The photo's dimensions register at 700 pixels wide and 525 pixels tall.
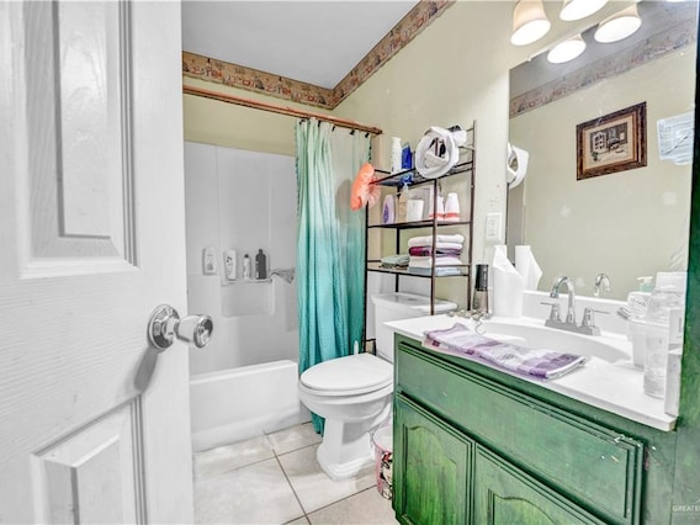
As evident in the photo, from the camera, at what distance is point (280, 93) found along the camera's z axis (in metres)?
2.46

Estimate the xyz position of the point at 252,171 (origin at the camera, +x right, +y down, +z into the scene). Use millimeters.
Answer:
(-760, -702, 2444)

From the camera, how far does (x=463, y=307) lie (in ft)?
5.04

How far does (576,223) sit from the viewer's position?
1102 millimetres

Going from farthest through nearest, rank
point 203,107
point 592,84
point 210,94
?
1. point 203,107
2. point 210,94
3. point 592,84

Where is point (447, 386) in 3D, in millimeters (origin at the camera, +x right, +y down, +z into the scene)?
(289, 366, 935)

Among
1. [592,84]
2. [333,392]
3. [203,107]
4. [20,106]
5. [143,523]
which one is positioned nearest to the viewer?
[20,106]

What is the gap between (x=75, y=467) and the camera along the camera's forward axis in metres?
0.34

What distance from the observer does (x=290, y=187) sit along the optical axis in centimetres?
259

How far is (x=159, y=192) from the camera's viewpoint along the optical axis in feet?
1.51

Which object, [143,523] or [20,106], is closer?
[20,106]

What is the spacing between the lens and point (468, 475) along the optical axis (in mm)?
871

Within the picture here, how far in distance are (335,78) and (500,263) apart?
6.55 ft

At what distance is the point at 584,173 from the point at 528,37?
0.58 metres

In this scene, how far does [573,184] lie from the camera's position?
3.64ft

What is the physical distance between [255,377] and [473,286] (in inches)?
50.6

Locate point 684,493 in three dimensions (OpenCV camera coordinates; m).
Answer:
(0.54, 0.38, 0.51)

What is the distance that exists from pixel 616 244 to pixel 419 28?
4.95 ft

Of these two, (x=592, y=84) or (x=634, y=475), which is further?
(x=592, y=84)

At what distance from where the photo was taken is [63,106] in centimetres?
34

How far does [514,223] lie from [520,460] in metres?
0.89

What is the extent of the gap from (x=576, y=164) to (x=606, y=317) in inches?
20.6

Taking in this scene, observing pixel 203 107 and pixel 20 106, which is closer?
pixel 20 106
